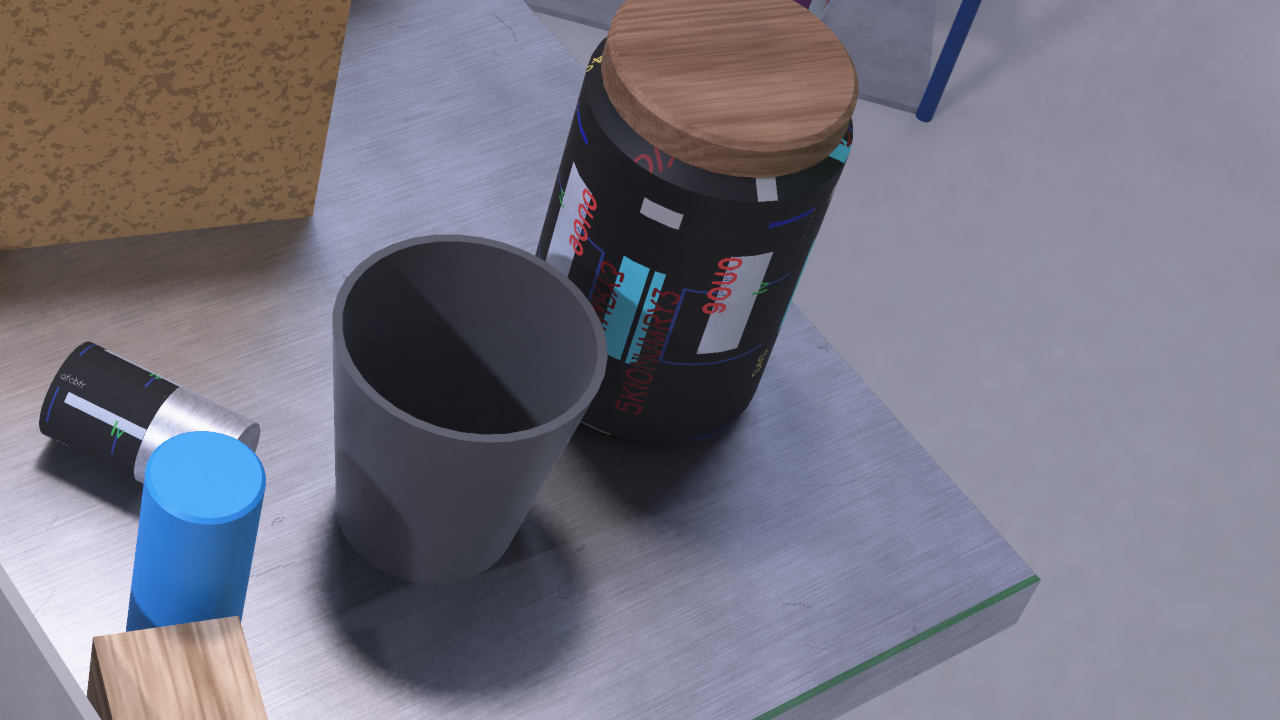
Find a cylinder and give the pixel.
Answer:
[195,531]

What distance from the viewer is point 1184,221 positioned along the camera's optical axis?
218.3 cm

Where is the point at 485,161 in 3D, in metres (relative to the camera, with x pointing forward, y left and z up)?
(0.924, 0.058, 0.074)

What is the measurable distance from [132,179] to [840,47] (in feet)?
0.802

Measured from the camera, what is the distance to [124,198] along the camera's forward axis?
2.767 ft

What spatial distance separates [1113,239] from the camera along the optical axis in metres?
2.145

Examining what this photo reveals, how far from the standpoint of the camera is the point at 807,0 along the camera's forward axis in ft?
7.263

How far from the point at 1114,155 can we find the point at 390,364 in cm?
152.9

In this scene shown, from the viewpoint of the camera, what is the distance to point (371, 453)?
0.740 m

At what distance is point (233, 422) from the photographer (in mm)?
772

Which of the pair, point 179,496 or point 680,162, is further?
point 680,162

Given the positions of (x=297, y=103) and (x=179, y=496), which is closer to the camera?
(x=179, y=496)

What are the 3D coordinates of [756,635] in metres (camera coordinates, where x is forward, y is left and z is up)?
(0.803, -0.038, -0.090)

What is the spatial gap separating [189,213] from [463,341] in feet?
0.419

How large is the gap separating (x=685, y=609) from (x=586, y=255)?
12.0cm

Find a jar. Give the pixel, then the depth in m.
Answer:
(697, 200), 0.757 m

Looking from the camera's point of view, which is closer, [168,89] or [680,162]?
[680,162]

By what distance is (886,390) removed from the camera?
1.961 meters

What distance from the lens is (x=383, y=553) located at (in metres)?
0.779
